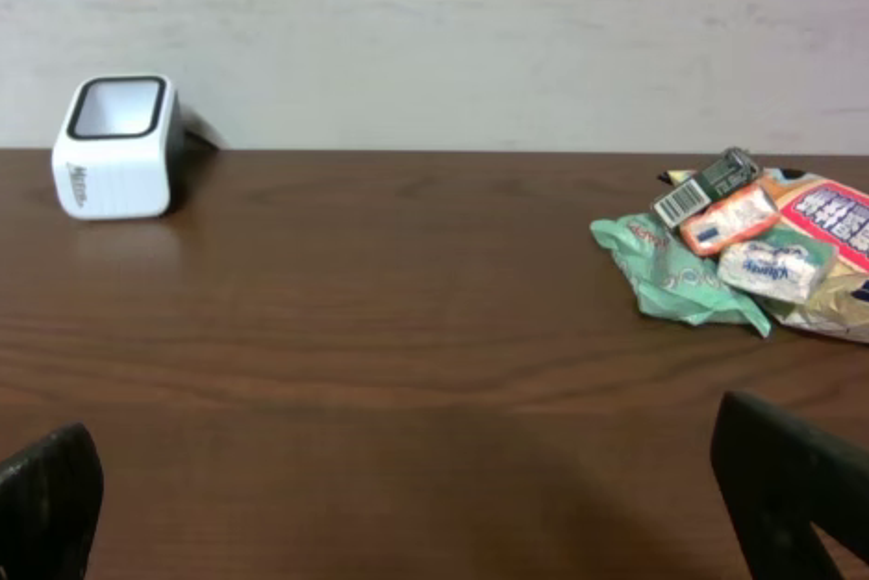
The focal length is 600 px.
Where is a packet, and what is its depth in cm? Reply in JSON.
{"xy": [680, 291], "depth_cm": 36.7}
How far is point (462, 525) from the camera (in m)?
0.263
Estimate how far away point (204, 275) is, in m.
0.426
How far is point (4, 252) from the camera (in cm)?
45.0
